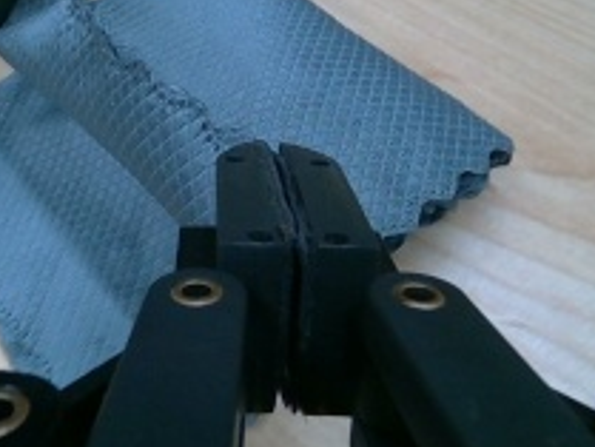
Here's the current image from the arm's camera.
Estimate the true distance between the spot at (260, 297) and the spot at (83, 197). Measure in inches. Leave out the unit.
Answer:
3.8
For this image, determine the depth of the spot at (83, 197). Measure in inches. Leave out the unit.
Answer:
6.2
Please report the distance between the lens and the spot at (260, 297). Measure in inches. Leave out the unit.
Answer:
3.1
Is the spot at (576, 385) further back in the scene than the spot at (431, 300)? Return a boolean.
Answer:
True
